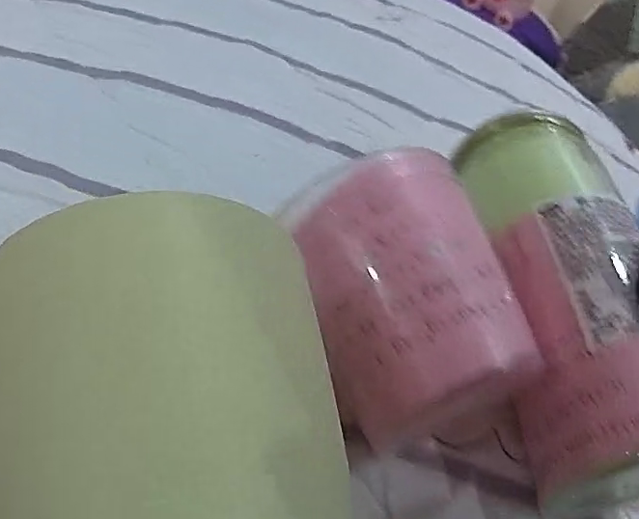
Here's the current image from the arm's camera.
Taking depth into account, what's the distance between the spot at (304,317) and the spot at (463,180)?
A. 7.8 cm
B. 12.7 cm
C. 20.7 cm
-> B. 12.7 cm
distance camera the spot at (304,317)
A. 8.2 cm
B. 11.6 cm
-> B. 11.6 cm
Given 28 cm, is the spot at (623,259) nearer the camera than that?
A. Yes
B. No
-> A. Yes
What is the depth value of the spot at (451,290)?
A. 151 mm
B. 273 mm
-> A. 151 mm
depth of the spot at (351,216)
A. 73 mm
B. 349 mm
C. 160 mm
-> C. 160 mm
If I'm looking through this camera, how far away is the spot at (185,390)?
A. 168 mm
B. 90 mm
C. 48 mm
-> B. 90 mm
